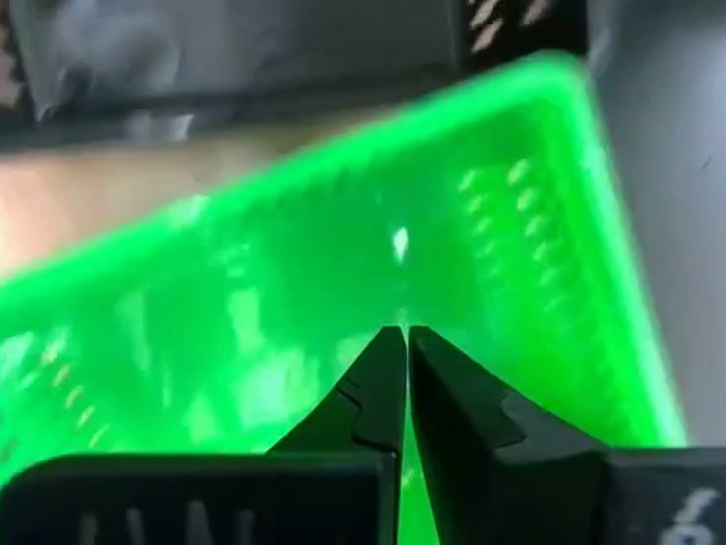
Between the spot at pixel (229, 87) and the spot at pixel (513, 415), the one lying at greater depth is the spot at pixel (229, 87).
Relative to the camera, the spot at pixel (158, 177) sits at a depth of 169 millimetres.
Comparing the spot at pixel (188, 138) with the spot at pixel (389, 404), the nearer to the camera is the spot at pixel (389, 404).
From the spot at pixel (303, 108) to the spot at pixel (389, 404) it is 128 millimetres.
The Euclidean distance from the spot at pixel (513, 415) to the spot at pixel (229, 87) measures 145 millimetres.
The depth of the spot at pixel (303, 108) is 171 millimetres.
